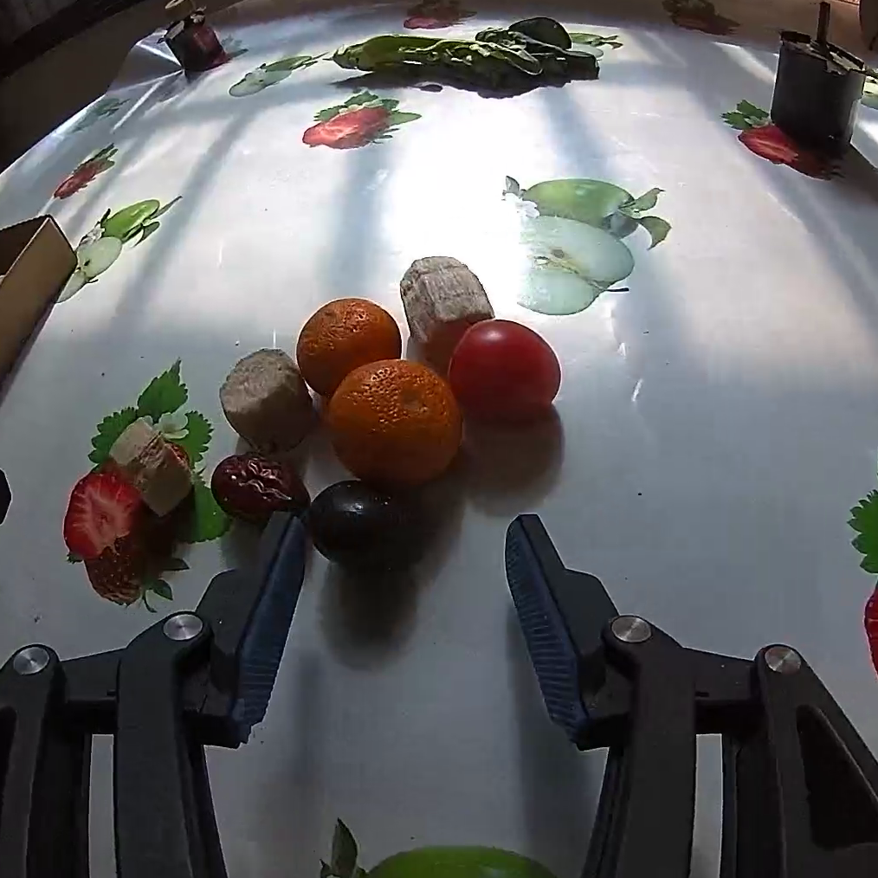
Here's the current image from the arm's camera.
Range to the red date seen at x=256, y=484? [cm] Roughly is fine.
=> 14
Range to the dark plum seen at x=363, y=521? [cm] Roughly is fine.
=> 12
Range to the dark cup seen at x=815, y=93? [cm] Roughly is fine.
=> 20
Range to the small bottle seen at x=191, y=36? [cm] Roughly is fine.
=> 49
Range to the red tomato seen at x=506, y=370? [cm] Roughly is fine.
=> 14
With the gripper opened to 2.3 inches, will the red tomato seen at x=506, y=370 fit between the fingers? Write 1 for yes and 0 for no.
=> 1
